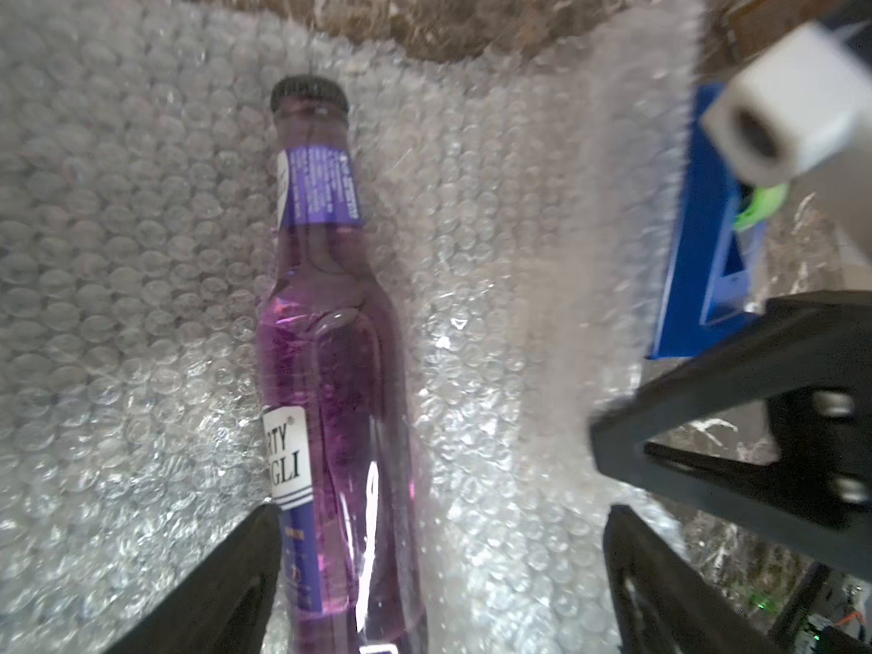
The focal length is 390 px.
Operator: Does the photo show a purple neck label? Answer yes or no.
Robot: yes
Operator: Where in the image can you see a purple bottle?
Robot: 336,380
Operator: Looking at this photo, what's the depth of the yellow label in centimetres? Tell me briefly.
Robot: I don't see a yellow label.
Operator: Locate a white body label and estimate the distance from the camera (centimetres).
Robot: 286,456, 12.6 centimetres
